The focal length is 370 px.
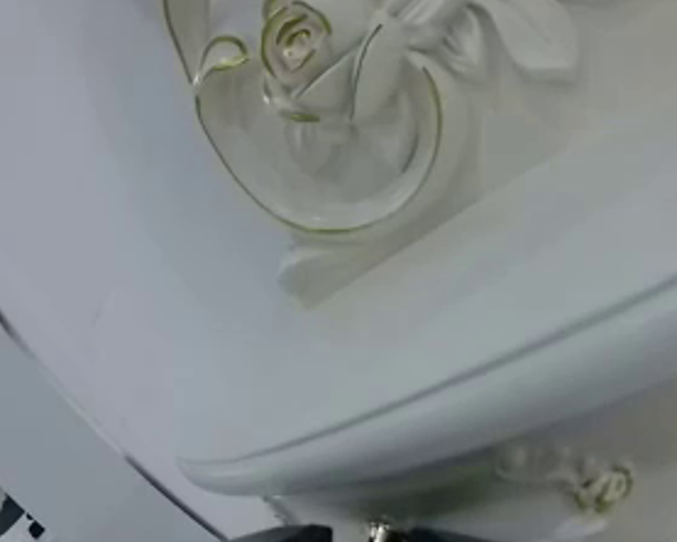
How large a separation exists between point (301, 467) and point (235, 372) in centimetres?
32.3

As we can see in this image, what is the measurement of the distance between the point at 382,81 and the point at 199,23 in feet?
0.37

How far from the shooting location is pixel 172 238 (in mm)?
319

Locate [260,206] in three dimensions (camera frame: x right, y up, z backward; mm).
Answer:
(-44, 37, -208)

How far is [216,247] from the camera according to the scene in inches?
11.85

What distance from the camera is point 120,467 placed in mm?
722

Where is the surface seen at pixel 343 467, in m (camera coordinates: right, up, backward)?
(0.000, -0.037, -0.063)

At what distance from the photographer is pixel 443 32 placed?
138 mm

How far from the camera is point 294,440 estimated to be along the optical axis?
72mm

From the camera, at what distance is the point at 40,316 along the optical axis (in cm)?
58.6

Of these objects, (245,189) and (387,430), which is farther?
(245,189)

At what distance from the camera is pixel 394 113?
6.22 inches

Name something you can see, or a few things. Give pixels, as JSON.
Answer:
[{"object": "mirror shelf", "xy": [565, 360]}]

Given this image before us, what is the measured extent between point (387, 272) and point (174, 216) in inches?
7.97

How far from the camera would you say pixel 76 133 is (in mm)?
316

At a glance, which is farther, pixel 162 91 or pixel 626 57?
pixel 162 91

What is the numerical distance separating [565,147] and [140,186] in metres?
0.32

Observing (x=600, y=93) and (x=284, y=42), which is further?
(x=284, y=42)
